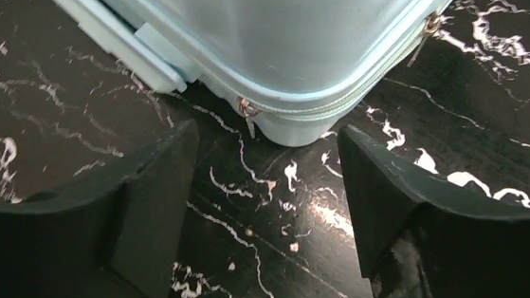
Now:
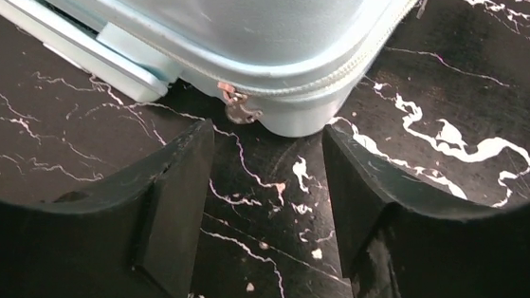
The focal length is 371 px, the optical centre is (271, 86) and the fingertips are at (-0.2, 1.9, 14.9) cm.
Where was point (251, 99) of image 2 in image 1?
[261, 113]
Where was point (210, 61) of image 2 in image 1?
[235, 79]
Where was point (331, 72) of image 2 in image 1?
[328, 103]
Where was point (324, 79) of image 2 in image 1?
[321, 107]
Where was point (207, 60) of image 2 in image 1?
[232, 77]
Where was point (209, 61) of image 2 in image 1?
[233, 78]
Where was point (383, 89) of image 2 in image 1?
[374, 113]
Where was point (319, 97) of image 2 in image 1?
[315, 120]
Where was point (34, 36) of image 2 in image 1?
[70, 15]
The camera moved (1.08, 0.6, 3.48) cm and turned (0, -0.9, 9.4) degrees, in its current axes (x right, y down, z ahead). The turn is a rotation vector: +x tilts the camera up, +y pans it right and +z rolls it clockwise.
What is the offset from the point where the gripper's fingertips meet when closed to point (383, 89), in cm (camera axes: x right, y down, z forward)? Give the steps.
Same point in image 1: (374, 113)
Lens distortion: small
With the camera's turn undone = (374, 113) rotated by (0, 0.9, -9.4) degrees = (383, 95)
Parallax in y = 95 - 89 = 6 px, too small to triangulate
Depth: about 27.5 cm
Right of the camera = (x - centre x) * depth / focal length = (383 - 271) * 27.5 / 371 = 8.3 cm
Down from the camera = (y - centre y) * depth / focal length = (89 - 86) * 27.5 / 371 = 0.2 cm
Offset = (right, down, depth) - fingertips = (8.3, 0.2, 27.5) - (-0.2, 1.9, 14.9) = (8.5, -1.7, 12.6) cm
Between the fingers? no
